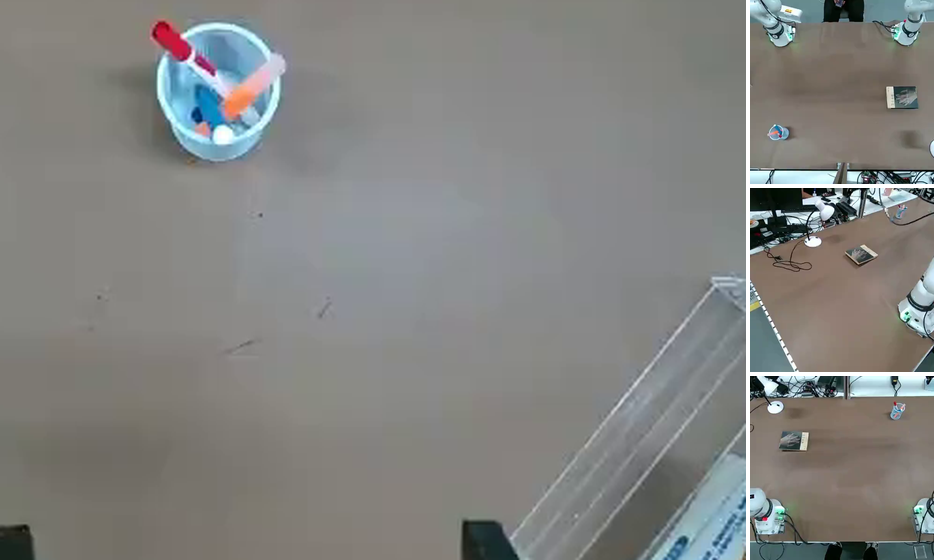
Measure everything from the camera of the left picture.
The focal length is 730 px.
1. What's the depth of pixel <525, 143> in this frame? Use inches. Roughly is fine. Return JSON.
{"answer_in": 26}
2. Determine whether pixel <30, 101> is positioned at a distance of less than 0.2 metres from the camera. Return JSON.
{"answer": false}
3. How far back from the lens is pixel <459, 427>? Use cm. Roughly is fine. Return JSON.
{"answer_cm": 66}
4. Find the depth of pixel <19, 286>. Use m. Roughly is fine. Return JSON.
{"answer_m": 0.59}
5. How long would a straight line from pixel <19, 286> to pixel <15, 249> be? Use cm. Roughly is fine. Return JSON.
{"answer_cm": 3}
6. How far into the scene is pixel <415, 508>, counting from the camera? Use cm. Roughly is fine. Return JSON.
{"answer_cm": 65}
